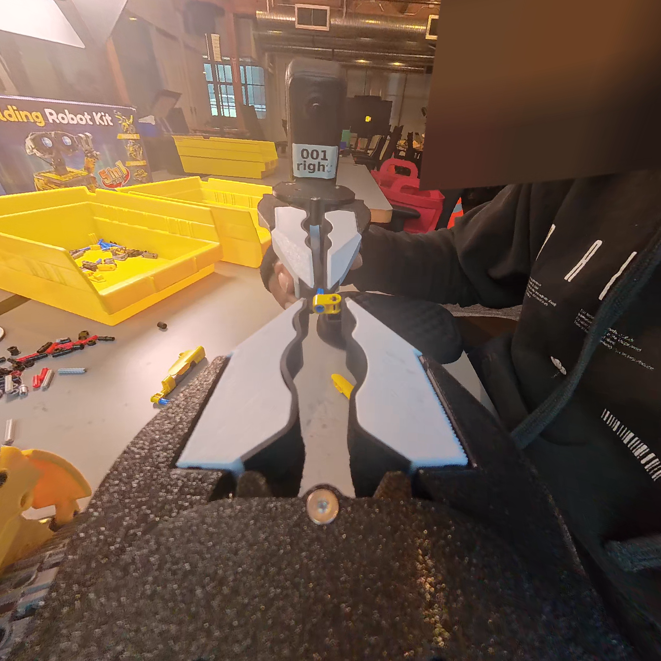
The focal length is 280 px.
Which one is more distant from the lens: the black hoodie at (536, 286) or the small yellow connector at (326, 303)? Looks like the black hoodie.
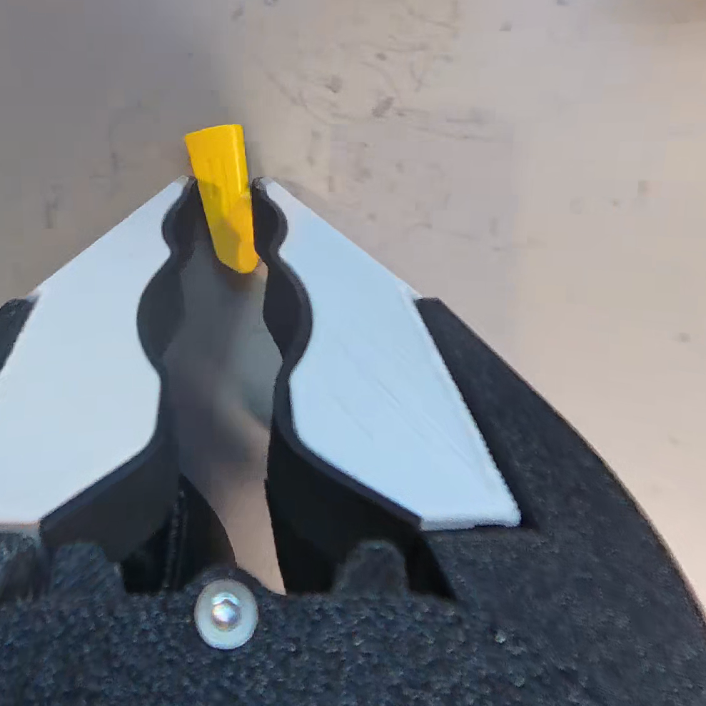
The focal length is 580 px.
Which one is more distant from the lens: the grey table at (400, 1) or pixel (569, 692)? Looks like the grey table at (400, 1).
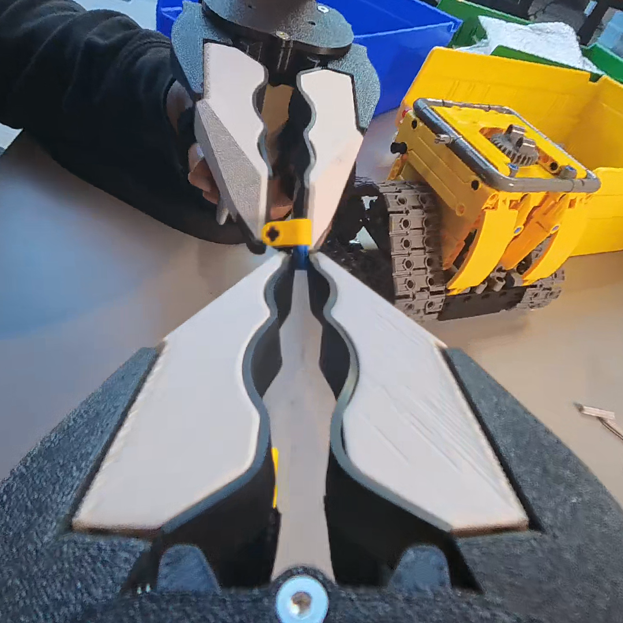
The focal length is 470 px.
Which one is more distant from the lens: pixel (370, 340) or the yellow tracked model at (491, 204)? Looks like the yellow tracked model at (491, 204).
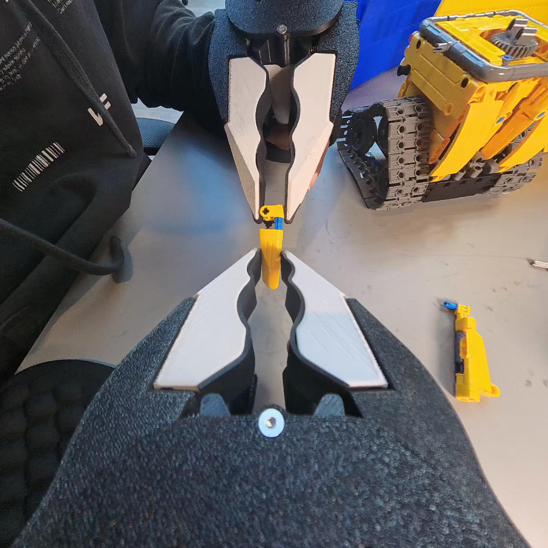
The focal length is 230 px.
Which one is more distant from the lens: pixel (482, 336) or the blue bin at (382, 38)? Looks like the blue bin at (382, 38).
